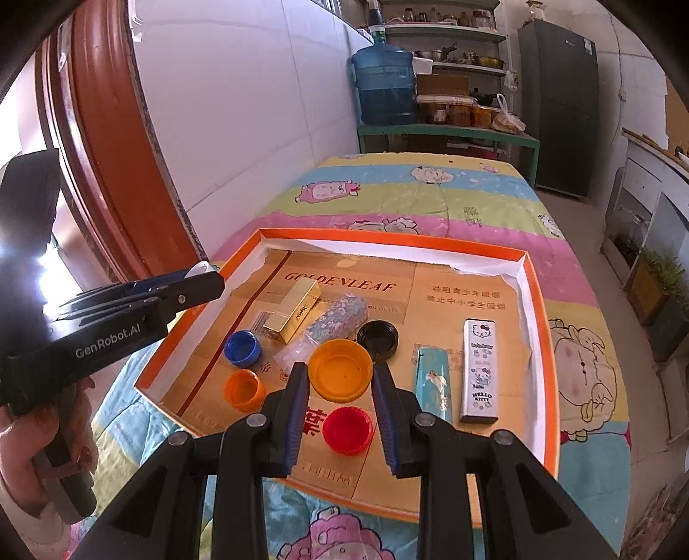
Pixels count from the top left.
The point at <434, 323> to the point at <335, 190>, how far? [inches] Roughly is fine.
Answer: 13 in
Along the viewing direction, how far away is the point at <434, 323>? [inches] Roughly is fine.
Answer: 8 in
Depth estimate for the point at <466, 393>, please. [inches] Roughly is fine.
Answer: 6 in
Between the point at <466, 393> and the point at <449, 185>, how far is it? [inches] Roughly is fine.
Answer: 15 in
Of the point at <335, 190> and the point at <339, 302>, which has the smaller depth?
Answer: the point at <339, 302>
